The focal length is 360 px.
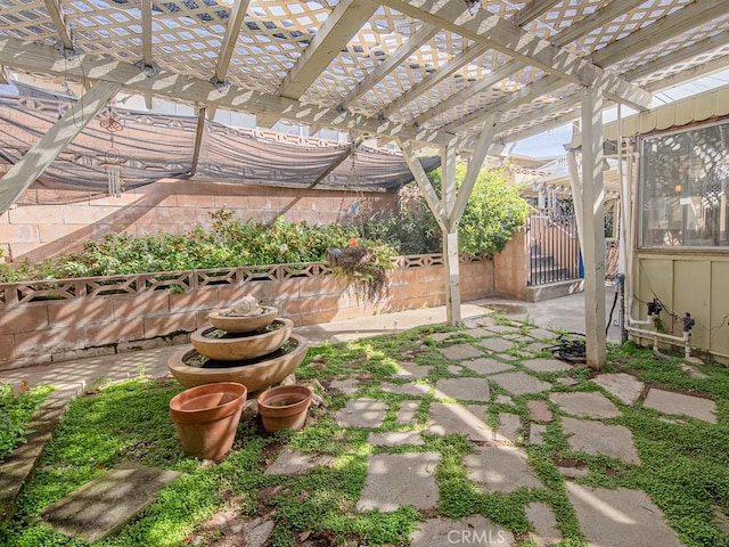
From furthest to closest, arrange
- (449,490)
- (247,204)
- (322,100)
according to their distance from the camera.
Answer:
(247,204)
(322,100)
(449,490)

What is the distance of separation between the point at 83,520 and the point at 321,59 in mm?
3080

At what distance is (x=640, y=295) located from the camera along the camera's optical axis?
385 centimetres

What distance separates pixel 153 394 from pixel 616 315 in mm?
5737

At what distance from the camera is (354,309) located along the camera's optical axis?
5.86 metres

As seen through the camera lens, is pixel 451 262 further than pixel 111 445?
Yes

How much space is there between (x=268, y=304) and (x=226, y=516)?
3619mm

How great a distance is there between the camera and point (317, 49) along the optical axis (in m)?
2.57

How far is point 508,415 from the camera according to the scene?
2.55 m

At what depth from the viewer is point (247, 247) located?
5.49m

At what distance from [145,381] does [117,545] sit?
2176mm

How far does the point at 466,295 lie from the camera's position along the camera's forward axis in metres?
6.93

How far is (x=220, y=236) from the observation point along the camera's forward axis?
564 cm

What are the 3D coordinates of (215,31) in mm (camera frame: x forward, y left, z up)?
(2551, 1045, 1702)

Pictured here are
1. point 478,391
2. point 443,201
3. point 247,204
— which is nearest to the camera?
point 478,391

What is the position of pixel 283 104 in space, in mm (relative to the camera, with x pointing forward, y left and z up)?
(3496, 785, 1630)

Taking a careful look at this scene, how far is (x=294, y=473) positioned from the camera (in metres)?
1.96

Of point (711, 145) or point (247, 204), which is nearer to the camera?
point (711, 145)

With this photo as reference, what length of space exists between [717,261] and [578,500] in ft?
9.43

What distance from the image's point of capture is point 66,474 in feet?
6.59

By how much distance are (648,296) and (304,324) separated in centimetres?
424

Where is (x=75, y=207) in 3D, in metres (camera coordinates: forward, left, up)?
(5.19, 4.13, 0.94)
